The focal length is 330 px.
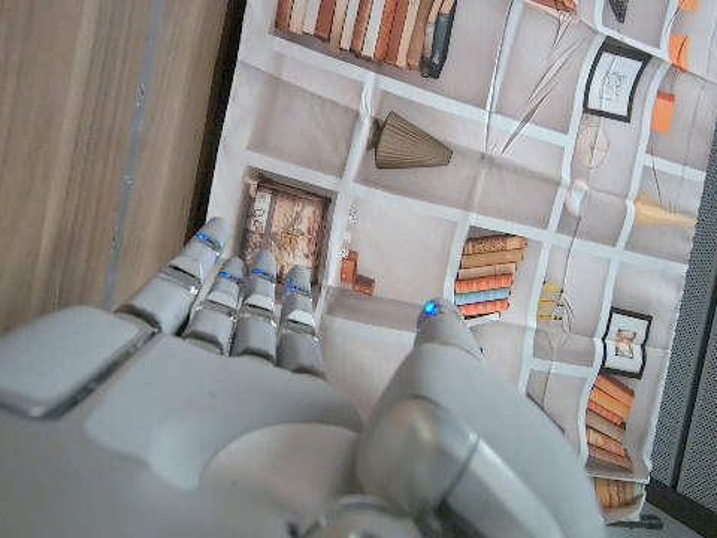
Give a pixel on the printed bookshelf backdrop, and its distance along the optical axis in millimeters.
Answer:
(474, 178), 555 millimeters

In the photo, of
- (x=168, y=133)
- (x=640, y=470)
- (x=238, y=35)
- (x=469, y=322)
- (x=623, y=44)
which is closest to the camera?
(x=168, y=133)

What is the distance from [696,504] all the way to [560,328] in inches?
40.95

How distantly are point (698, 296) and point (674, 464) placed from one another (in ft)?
1.68

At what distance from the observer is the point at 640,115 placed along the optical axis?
63.6cm

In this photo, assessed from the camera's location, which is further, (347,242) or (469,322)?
(469,322)

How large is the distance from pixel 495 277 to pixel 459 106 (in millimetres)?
256

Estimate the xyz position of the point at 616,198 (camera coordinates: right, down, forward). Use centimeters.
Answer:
(43.2, -11.0, 62.9)

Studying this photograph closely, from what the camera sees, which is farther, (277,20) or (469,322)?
(469,322)

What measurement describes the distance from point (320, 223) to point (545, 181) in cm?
37.9

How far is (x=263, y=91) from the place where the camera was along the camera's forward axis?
1.463 feet

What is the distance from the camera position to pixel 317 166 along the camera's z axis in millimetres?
484

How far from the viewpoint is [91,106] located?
172 millimetres

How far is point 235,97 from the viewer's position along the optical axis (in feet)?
1.43

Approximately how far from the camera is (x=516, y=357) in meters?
0.58

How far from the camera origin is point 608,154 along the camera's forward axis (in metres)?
0.62

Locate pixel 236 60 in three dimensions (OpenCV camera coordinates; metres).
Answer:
(-0.170, -0.266, 0.446)

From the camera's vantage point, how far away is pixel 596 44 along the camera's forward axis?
0.60m
